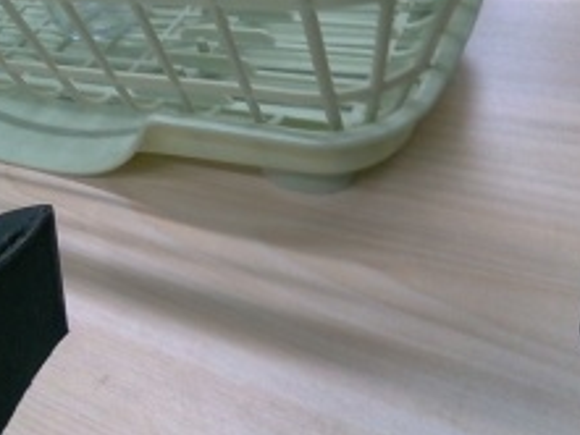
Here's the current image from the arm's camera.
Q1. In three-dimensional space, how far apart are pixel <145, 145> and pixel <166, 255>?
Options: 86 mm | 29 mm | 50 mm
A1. 50 mm

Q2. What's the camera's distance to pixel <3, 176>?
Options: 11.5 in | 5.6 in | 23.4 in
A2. 11.5 in

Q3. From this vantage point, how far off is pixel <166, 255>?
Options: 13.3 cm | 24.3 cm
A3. 24.3 cm

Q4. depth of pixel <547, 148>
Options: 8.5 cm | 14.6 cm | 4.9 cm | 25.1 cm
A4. 25.1 cm

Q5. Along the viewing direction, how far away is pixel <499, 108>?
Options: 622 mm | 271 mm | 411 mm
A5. 271 mm

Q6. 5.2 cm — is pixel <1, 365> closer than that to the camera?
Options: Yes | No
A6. No

